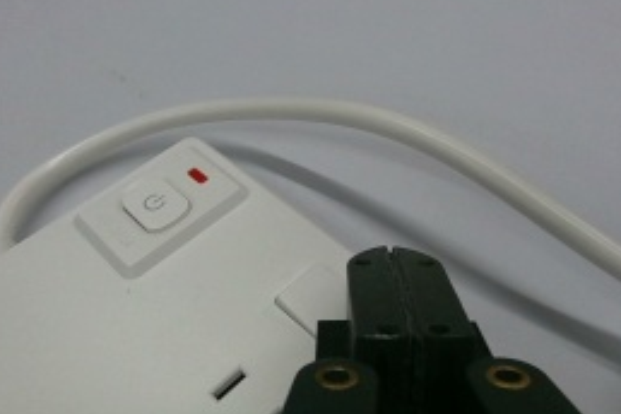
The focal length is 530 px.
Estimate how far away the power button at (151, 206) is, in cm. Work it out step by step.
Actual size ~ 1.3 cm
Opposite edges: (137, 221), (172, 185)
Size in the image = sqrt((172 - 137)**2 + (221 - 185)**2) = 50 px
Distance = focal length * actual size / size in the image = 530 * 1.3 / 50 = 13.8 cm
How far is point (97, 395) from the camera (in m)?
0.107
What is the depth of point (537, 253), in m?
0.154
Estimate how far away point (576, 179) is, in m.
0.170
